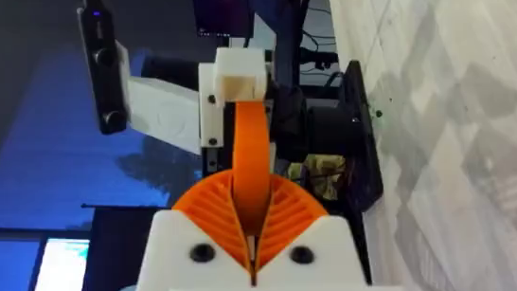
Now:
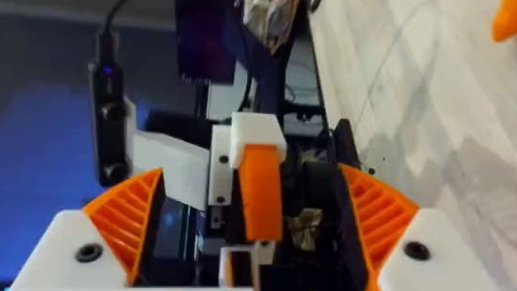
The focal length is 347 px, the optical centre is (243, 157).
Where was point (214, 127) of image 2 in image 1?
[200, 65]
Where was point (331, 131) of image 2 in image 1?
[341, 74]
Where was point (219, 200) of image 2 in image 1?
[211, 142]
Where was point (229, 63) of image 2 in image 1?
[248, 15]
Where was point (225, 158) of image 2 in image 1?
[213, 98]
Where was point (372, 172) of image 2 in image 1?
[379, 114]
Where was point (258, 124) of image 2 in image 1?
[239, 57]
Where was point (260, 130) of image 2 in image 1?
[241, 62]
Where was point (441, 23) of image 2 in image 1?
out of view
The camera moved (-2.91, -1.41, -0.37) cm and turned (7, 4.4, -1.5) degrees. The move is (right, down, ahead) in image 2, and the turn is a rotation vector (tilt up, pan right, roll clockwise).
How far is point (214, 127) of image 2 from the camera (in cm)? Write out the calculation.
Same point in image 1: (200, 65)
Lens distortion: small
Corrected for the turn = (200, 65) rotated by (-7, -4.4, 1.5) degrees = (176, 107)
Parallax in x = 176 - 214 = -38 px
Pixels from centre = 176 - 243 = -67 px
Depth = (focal length * move right - pixels from centre * move ahead) / parallax = (347 * (-2.91) - (-67) * (-0.37)) / (-38) = (-1009.77 - 24.79) / (-38) = -1034.56 / (-38) = 27.2 cm
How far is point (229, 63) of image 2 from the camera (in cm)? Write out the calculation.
Same point in image 1: (248, 15)
Lens distortion: small
Corrected for the turn = (248, 15) rotated by (-7, -4.4, 1.5) degrees = (225, 62)
Parallax in x = 225 - 229 = -4 px, too small to triangulate
Estimated depth: about 196.2 cm
